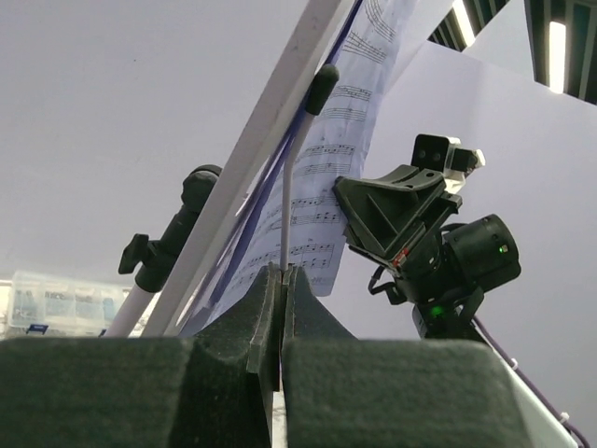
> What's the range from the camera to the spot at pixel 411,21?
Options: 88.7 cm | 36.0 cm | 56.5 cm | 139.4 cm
88.7 cm
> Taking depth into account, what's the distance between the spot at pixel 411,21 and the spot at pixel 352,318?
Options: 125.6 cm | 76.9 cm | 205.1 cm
76.9 cm
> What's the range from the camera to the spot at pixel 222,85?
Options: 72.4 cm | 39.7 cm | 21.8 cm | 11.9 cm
72.4 cm
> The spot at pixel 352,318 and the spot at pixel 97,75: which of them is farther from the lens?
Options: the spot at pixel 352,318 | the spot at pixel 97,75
the spot at pixel 352,318
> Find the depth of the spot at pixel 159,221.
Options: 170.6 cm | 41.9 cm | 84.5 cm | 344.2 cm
84.5 cm
